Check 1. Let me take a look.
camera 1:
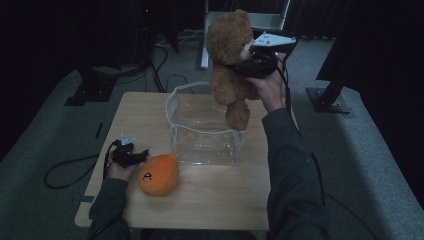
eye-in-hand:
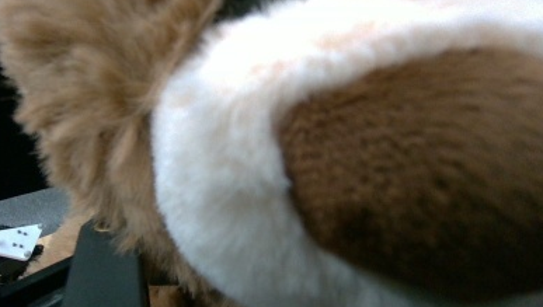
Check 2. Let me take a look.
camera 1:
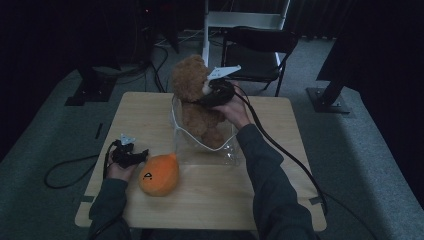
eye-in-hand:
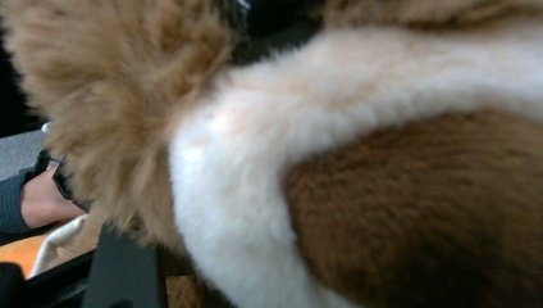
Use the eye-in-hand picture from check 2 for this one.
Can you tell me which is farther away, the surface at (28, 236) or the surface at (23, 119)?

surface at (23, 119)

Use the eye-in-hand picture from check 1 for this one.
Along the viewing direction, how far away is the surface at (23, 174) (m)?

1.14

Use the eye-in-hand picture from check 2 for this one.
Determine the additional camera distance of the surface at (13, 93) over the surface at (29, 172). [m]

0.67

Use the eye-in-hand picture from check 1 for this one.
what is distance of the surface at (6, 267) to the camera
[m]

0.36

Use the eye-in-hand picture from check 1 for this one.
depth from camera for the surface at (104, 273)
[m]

0.07

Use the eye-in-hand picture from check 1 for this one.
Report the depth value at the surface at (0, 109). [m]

0.98

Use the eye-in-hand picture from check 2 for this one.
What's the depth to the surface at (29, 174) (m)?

0.34

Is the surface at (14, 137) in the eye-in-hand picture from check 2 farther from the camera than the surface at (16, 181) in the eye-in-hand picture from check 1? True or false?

True.

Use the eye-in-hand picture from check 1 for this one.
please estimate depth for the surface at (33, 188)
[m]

1.19

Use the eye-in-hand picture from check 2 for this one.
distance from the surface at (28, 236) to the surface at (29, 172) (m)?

0.08

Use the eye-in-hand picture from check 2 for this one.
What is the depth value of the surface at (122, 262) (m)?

0.07

